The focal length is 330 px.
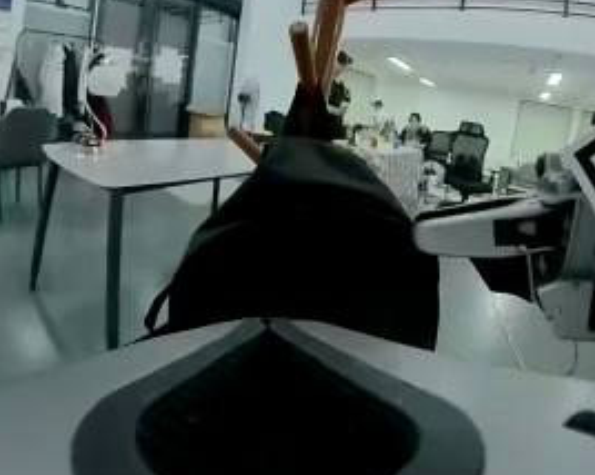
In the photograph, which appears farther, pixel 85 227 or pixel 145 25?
pixel 145 25

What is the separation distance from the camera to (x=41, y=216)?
4.133 feet

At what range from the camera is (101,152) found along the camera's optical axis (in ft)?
3.999

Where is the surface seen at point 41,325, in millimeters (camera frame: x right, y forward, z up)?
(-1074, 1238, -437)

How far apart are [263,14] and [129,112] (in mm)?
2990

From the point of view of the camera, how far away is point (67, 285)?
1.530 m

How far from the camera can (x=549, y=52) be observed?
3.697 m

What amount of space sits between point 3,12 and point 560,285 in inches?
177.51

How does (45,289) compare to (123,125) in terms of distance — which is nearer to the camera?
(45,289)

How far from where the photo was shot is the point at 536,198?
0.249 m

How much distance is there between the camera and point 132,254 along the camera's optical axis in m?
1.974

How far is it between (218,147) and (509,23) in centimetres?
480.5

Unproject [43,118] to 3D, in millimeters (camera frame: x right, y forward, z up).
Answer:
(-1633, 1698, 689)

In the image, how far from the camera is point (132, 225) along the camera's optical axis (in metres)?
2.336

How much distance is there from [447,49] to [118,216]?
559.2cm

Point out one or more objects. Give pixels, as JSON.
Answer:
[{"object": "backpack", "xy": [305, 236]}]

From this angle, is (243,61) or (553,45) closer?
(553,45)

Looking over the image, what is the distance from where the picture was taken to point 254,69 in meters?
5.361
